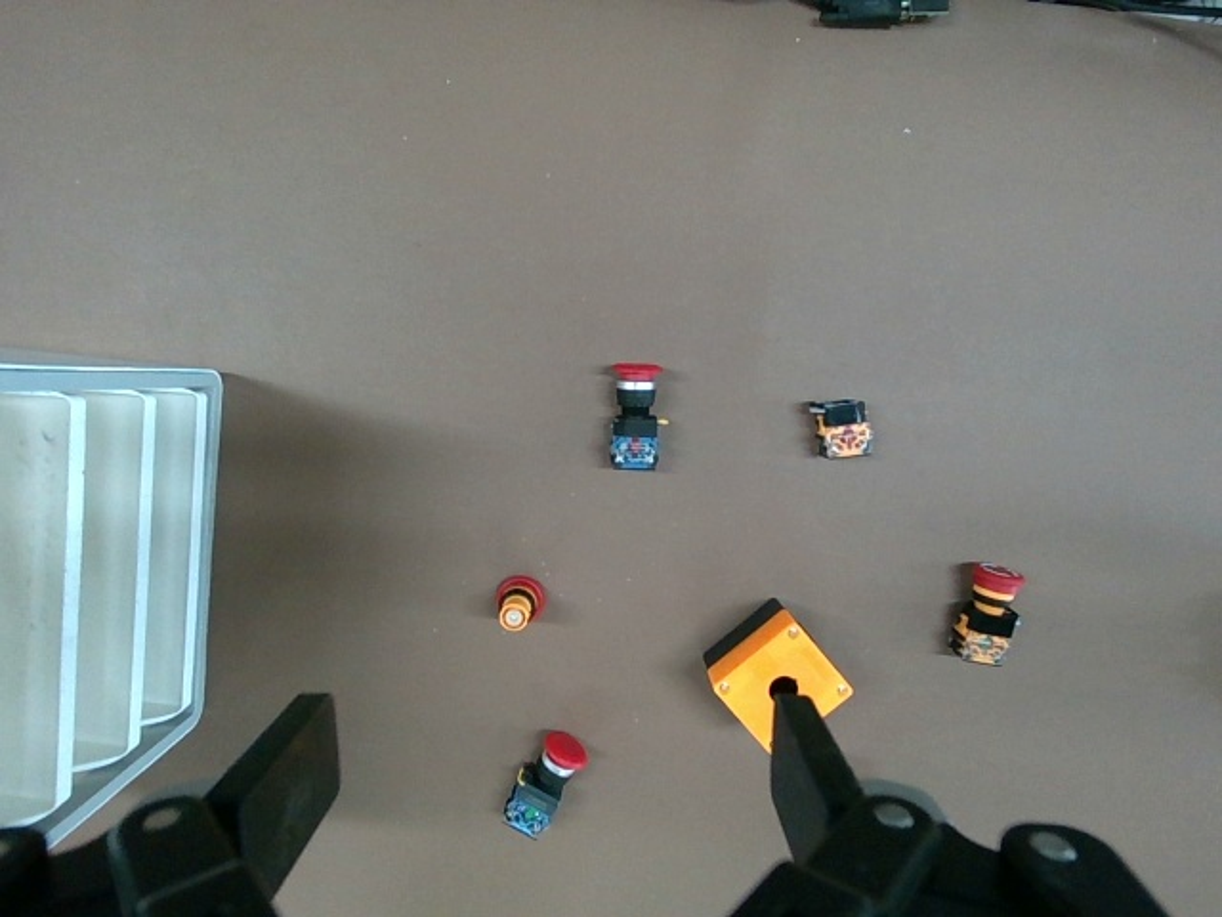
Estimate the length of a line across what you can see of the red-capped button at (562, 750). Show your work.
Physical size: about 3.8 cm
Edges: (544, 741), (587, 762)
Apparent size = sqrt((587 - 544)^2 + (762 - 741)^2) = 48 px
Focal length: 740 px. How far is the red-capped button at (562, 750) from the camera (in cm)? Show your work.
Distance = focal length * physical size / apparent size = 740 * 3.8 / 48 = 58.6 cm
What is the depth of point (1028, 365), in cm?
57.7
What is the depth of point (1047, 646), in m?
0.605
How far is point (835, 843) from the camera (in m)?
0.103
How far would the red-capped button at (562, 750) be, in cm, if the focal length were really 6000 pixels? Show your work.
Distance = focal length * physical size / apparent size = 6000 * 3.8 / 48 = 475.0 cm
